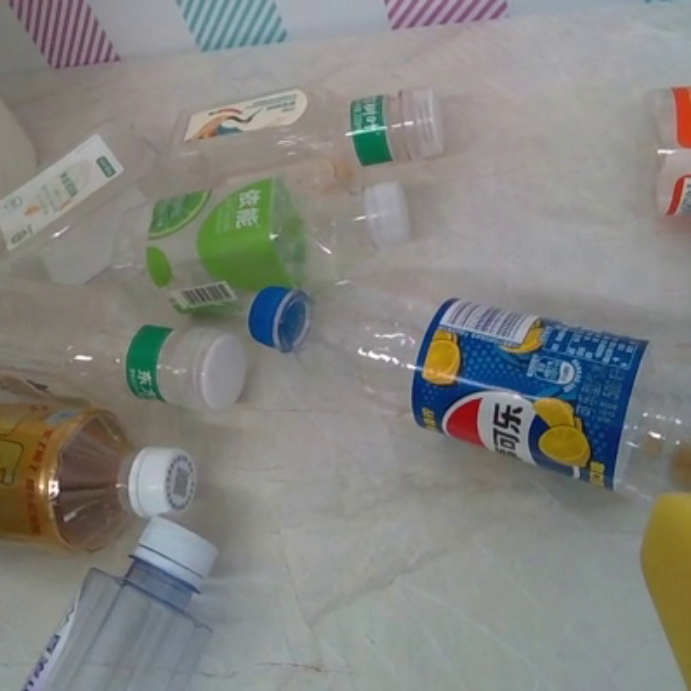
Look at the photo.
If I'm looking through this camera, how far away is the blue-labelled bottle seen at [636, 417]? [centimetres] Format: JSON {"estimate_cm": 22.7}
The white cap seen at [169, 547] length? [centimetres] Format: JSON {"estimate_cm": 3.1}
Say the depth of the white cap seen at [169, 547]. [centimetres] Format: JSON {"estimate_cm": 27.2}
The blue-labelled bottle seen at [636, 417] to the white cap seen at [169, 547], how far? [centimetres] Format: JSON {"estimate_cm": 18.1}
